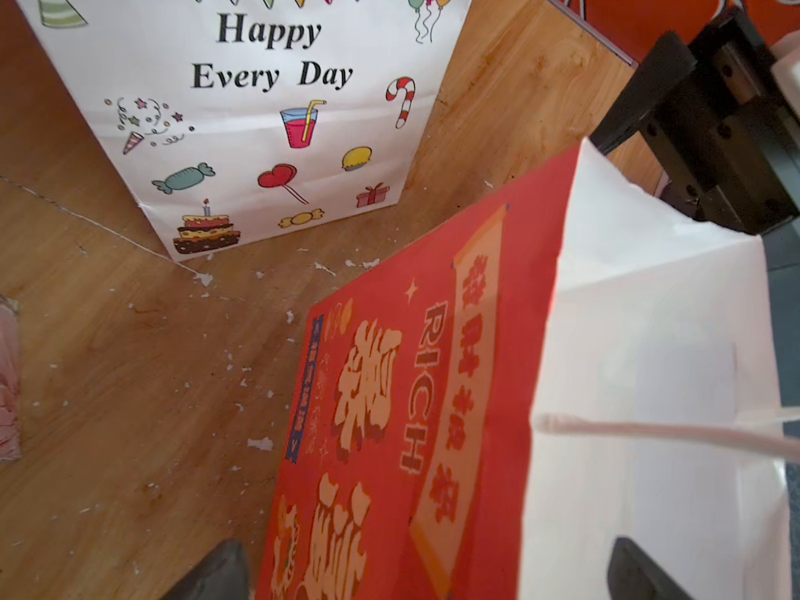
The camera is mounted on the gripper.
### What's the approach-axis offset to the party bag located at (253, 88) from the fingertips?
20.9 cm

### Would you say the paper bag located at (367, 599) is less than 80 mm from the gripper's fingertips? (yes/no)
yes

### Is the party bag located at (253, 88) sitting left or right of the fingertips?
left

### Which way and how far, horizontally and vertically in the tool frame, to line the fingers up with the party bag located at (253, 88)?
left 10.0 cm and up 9.4 cm

